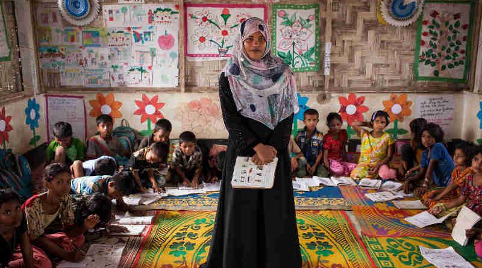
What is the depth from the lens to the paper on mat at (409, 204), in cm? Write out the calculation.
Opposite edges: (393, 204), (424, 204)
True size parallel to the image plane ≈ 30.7 cm
Size in pixels = 424 - 393 = 31 px
Focal length ≈ 430 px
Depth = focal length × true size / size in pixels = 430 × 30.7 / 31 = 425.8 cm
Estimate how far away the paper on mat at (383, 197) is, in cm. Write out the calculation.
Opposite edges: (364, 195), (402, 197)
True size parallel to the image plane ≈ 39.9 cm
Size in pixels = √((402 - 364)² + (197 - 195)²) = 38 px
Depth = focal length × true size / size in pixels = 430 × 39.9 / 38 = 451.5 cm
